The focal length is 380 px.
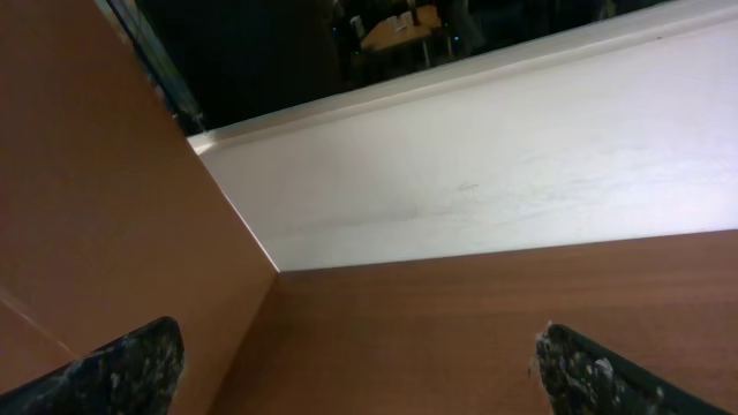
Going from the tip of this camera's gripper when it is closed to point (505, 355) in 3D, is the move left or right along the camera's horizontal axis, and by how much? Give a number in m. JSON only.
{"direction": "right", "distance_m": 0.220}

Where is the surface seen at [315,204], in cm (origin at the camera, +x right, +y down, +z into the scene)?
(-12.0, -0.8, 81.6)

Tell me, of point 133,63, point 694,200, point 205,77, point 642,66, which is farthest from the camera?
point 205,77

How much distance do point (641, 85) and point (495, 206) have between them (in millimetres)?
295

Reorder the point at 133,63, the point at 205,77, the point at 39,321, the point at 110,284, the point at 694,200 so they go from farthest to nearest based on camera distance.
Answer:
the point at 205,77 > the point at 133,63 > the point at 694,200 > the point at 110,284 > the point at 39,321

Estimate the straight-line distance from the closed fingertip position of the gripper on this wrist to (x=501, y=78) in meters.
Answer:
0.568

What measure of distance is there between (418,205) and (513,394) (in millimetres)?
368

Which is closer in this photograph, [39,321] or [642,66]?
[39,321]

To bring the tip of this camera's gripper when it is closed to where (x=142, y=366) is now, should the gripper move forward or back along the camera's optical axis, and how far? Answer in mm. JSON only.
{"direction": "back", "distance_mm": 19}

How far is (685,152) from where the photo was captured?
1.900ft

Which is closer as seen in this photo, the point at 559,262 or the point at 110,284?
the point at 110,284

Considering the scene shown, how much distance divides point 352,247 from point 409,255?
13.4cm

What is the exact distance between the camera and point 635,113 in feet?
1.838

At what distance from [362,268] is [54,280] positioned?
562 mm

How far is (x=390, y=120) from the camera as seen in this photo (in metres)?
0.656

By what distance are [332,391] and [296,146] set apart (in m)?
0.455

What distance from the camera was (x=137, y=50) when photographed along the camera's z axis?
69.0 cm

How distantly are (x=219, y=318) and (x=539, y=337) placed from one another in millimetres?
614

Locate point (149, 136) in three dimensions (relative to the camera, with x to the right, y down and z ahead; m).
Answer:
(-0.408, -0.133, 0.686)

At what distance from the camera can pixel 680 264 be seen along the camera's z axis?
621 mm

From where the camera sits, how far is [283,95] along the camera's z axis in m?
0.773

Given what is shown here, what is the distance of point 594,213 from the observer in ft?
2.237

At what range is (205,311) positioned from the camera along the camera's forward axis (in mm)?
748

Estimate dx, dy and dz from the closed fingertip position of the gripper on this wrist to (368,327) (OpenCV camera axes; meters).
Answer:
(-0.003, 0.203, 0.645)

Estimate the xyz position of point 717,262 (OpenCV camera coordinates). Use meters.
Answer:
(0.566, 0.088, 0.604)

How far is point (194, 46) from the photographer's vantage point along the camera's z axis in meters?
0.744
